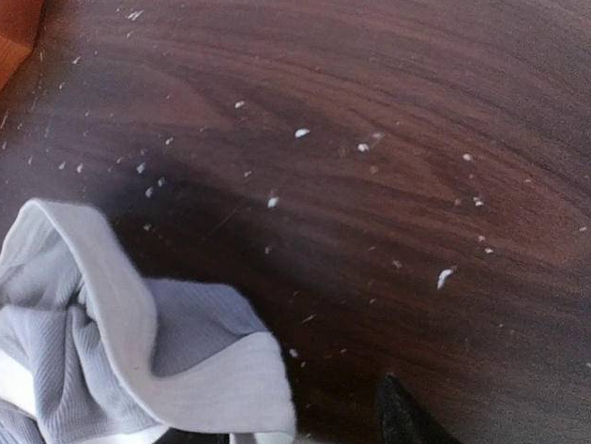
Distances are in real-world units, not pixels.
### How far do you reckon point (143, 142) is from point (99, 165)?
~0.030 m.

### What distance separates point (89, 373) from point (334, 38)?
~0.156 m.

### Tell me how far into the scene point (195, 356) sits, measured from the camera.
~0.087 m.

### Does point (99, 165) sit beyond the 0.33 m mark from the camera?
No.

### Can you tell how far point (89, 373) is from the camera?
~0.093 m.

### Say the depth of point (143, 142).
~0.126 m.

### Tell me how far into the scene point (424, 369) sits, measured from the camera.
~0.091 m.

